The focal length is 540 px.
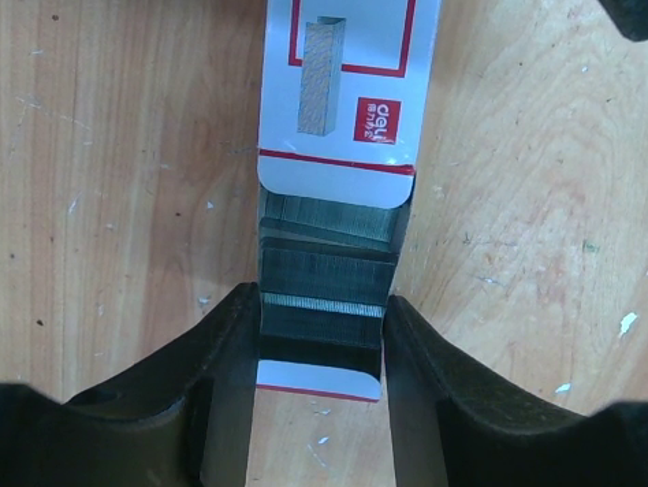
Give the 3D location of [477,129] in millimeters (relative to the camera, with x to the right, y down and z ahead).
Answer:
(39, -29, 133)

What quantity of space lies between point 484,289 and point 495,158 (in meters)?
0.04

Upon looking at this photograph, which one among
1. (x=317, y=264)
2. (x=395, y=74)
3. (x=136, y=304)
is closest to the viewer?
(x=395, y=74)

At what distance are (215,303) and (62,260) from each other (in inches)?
1.87

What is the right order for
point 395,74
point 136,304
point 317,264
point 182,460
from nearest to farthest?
1. point 182,460
2. point 395,74
3. point 317,264
4. point 136,304

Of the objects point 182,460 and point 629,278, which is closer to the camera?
point 182,460

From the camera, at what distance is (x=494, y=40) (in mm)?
126

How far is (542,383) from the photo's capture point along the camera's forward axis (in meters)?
0.16

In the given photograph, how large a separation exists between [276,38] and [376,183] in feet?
0.13

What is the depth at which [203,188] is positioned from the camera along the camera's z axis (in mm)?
146

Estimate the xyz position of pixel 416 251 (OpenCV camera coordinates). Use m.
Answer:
(0.025, 0.002, 0.146)

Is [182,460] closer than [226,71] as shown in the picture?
Yes

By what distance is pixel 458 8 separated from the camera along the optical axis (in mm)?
124

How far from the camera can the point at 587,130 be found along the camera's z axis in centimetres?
13.1

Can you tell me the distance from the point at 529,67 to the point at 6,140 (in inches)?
5.52

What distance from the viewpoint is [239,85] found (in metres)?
0.14

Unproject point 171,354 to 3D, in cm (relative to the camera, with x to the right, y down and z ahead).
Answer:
(-2.7, 2.0, 9.5)

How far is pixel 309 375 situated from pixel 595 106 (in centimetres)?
10.1

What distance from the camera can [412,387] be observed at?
97mm

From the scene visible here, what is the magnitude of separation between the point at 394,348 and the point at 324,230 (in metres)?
0.04

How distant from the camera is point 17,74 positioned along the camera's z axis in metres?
0.14

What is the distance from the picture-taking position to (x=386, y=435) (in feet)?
0.55

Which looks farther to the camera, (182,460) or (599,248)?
(599,248)
